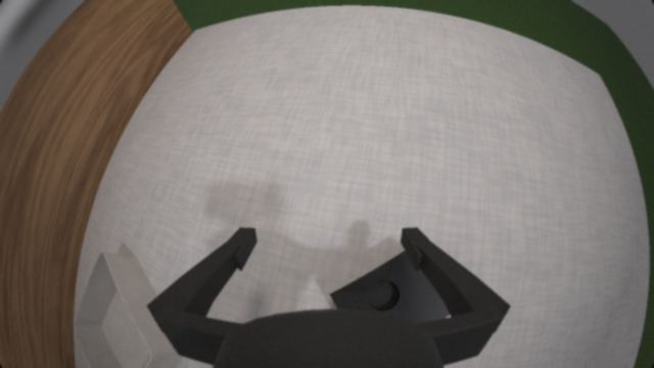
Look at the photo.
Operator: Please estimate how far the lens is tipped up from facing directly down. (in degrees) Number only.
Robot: 24
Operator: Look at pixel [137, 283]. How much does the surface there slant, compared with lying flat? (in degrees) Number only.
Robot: 90
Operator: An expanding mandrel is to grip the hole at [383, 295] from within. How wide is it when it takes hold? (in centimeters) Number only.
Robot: 2.1
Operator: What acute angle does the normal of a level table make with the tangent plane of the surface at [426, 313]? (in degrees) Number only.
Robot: 90
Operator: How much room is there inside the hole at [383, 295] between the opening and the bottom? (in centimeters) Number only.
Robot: 0.8
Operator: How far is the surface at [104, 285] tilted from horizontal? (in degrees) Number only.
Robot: 90
